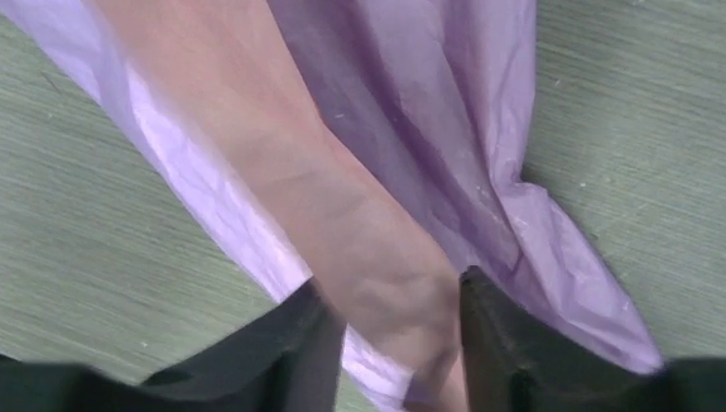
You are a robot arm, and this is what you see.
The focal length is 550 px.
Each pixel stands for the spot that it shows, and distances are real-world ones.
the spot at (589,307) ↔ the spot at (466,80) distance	127 millimeters
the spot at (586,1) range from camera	237 millimeters
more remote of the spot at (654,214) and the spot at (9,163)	The spot at (9,163)
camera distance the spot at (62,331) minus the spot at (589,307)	92 millimeters
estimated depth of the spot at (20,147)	323 millimeters
